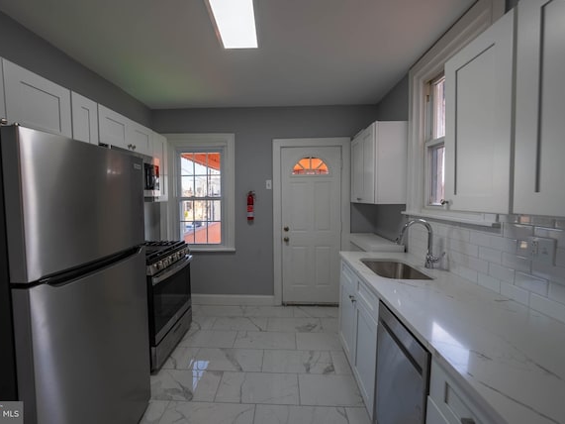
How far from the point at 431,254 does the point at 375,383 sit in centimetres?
97

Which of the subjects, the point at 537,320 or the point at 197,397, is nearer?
the point at 537,320

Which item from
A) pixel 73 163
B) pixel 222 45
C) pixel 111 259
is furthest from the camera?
pixel 222 45

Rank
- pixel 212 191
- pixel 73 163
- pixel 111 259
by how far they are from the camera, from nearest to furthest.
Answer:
1. pixel 73 163
2. pixel 111 259
3. pixel 212 191

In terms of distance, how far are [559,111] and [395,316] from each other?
0.97m

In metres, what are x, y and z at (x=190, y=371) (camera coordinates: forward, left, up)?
(2.03, 0.76, -1.31)

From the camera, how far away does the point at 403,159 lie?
7.77ft

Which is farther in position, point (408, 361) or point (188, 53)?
point (188, 53)

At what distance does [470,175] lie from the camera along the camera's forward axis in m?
1.19

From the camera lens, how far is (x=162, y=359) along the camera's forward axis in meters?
2.07

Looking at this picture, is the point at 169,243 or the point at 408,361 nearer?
the point at 408,361

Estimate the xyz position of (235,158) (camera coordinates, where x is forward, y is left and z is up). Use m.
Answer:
(3.20, 0.62, 0.69)

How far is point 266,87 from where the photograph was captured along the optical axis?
8.61 ft

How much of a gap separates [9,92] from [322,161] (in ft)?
9.19

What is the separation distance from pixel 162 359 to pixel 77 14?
8.32 ft

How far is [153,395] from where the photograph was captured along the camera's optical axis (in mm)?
1788

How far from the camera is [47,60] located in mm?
1758

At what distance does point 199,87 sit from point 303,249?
7.27ft

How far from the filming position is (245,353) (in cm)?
229

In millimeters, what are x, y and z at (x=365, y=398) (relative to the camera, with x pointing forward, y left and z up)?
(1663, -533, -1207)

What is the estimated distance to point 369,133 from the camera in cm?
250

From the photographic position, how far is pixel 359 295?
1802mm

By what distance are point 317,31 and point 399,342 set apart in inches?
76.7
